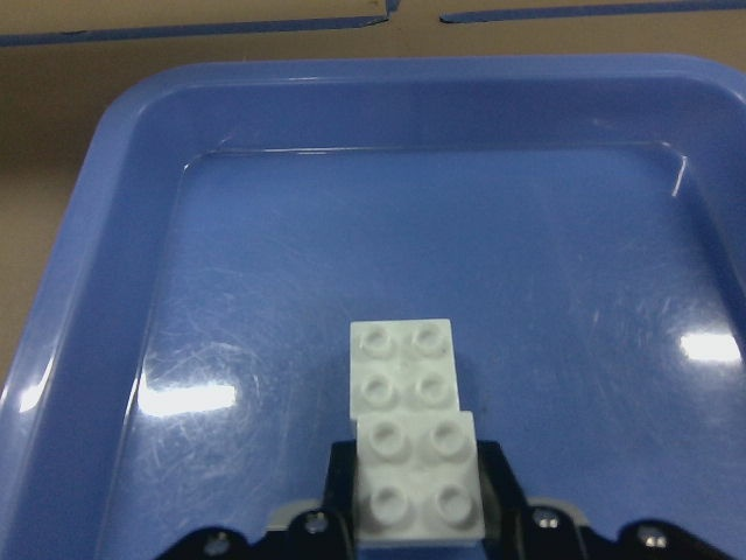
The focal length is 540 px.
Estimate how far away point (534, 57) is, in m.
0.23
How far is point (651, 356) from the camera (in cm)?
18.7
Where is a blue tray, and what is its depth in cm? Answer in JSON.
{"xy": [544, 203], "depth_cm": 22.4}
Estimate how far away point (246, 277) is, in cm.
20.7
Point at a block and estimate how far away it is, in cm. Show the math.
Position in the image: (402, 368)
Endpoints: (350, 372), (454, 360)
Span in the image = sqrt((454 - 350)^2 + (372 - 360)^2) = 105 px
Physical span ≈ 3.2 cm
Depth = focal length * physical span / span in the image = 540 * 3.2 / 105 = 16.5 cm
